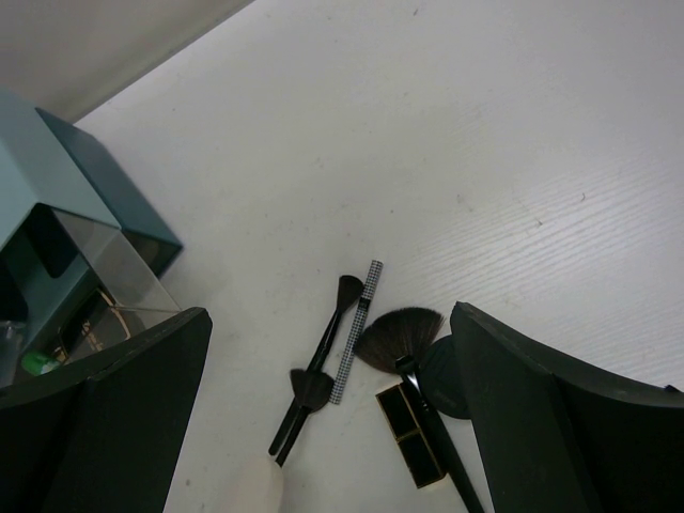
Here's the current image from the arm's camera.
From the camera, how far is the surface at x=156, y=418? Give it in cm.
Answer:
about 10.8 cm
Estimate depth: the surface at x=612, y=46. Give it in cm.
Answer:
about 34.4 cm
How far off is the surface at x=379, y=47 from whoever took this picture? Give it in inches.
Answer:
about 16.6 in
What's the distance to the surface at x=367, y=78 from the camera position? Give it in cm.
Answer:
about 42.1 cm
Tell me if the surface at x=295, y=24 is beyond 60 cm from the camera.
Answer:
no
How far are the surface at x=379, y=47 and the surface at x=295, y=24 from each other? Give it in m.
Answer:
about 0.113 m
